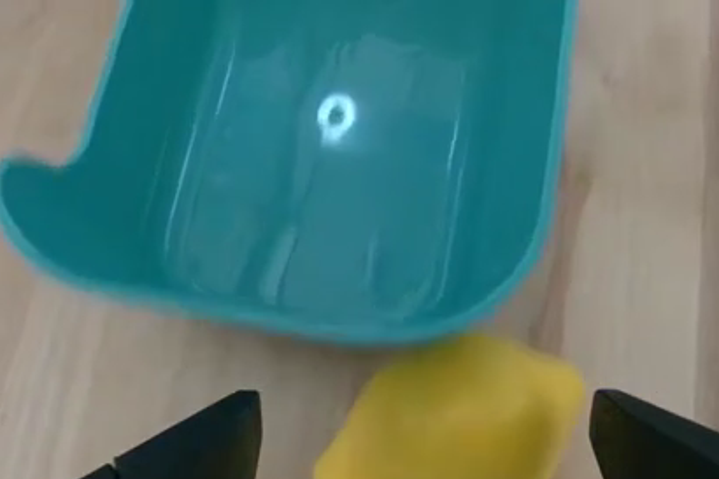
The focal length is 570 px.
[request] Does nudging the teal tupperware on its right side, as the camera sees it, move it closer or farther, relative to the yellow lemon?
[reply] Farther.
[request] Scanning the gripper right-to-left across the camera view, does it line up with the teal tupperware before or after crossing where it is now?
[reply] After.
[request] Treating the image as a 2D array with row 0 at the bottom, is the teal tupperware in a lower-numbered row than the yellow lemon?
[reply] No.
